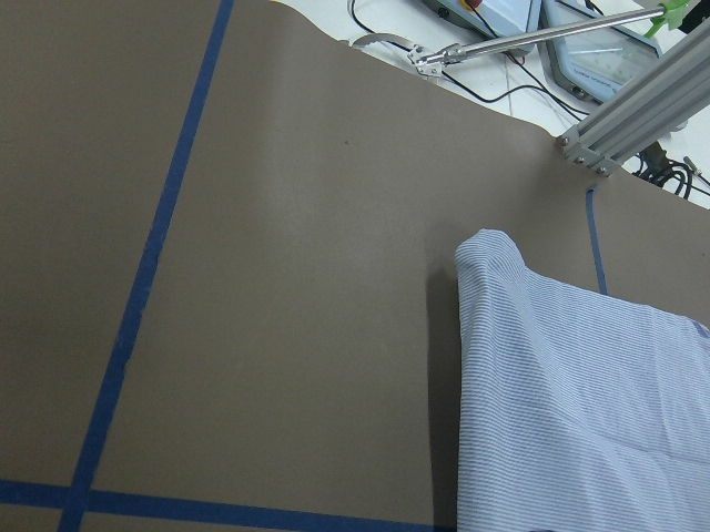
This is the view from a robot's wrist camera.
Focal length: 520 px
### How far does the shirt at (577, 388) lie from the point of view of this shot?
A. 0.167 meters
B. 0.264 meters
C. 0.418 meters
C.

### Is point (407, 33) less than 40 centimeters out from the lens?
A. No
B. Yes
A.

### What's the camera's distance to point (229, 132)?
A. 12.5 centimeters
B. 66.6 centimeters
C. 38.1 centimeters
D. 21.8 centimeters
C.

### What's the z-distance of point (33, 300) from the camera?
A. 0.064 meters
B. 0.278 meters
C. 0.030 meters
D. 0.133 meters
B.

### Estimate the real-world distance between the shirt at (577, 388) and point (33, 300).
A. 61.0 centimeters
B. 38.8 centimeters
B.

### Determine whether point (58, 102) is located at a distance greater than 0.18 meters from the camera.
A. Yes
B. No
A.

